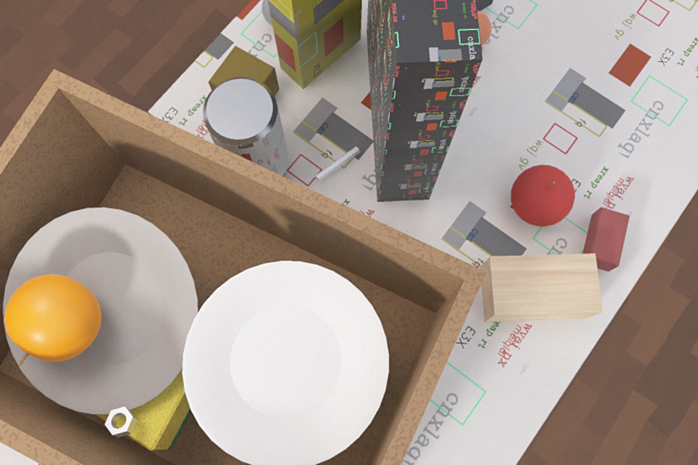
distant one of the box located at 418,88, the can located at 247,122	the can
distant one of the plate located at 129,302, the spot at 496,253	the spot at 496,253
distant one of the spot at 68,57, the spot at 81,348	the spot at 68,57
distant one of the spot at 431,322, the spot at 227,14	the spot at 227,14
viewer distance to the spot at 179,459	24.2 inches
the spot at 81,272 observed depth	21.9 inches
